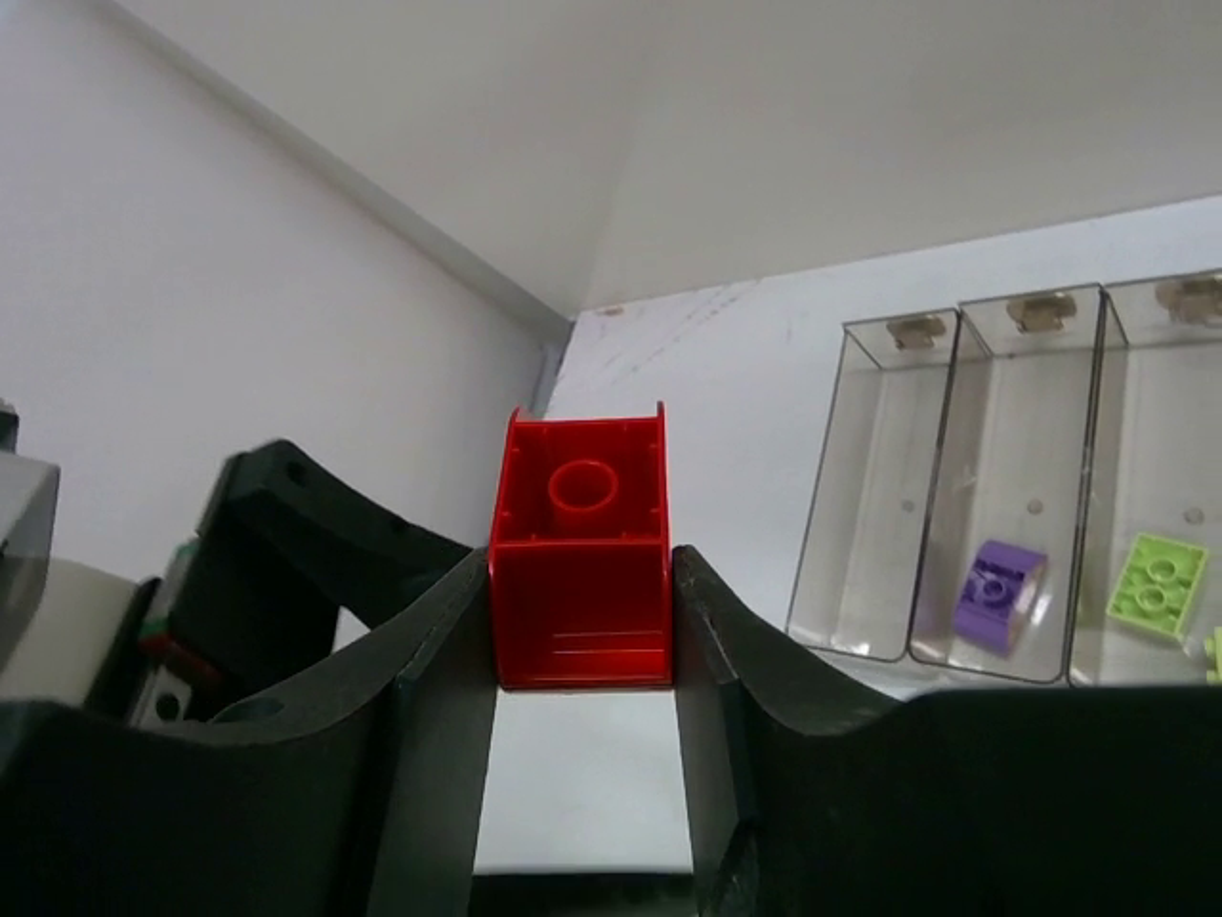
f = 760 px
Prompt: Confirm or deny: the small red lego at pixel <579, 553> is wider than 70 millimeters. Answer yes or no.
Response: no

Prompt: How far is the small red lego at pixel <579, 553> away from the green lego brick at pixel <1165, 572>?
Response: Looks like 387 millimeters.

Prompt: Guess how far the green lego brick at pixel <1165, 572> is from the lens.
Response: That's 382 millimeters.

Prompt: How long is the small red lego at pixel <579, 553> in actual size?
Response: Roughly 52 millimeters at its longest.

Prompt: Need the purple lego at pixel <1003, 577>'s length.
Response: I'd say 60 millimeters.

